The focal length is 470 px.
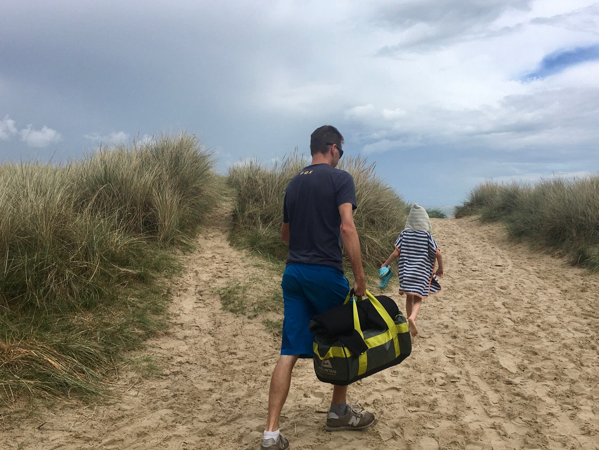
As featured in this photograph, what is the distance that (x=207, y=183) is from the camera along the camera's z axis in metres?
9.81

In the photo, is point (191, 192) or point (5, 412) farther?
point (191, 192)

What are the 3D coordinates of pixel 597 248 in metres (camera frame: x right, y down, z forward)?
(6.03, 0.48, 9.47)

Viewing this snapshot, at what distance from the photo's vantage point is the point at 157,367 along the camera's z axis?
515 cm

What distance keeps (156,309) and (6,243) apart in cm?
191

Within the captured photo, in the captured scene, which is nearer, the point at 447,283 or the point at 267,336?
the point at 267,336

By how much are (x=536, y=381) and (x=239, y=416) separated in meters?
3.11

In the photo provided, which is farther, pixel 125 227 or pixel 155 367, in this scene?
pixel 125 227

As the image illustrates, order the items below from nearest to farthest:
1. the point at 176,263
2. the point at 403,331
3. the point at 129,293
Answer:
the point at 403,331 < the point at 129,293 < the point at 176,263

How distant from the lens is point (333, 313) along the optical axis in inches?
133

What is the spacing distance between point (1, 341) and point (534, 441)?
15.6 feet

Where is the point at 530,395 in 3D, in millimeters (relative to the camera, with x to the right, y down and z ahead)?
(2277, 1676, 4651)

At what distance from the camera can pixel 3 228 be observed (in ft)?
18.4

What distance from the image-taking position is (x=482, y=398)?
461 centimetres

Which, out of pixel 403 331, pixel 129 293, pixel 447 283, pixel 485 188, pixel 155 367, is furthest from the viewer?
pixel 485 188

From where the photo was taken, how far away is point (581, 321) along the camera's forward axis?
6785 millimetres

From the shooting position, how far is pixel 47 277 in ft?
18.3

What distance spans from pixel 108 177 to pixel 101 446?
211 inches

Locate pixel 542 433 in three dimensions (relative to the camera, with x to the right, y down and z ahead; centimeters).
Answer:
(202, 172, 392)

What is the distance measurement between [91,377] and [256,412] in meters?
1.66

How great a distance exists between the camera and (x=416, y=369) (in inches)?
214

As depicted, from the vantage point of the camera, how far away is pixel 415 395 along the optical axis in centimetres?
473

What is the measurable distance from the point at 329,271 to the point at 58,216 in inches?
170
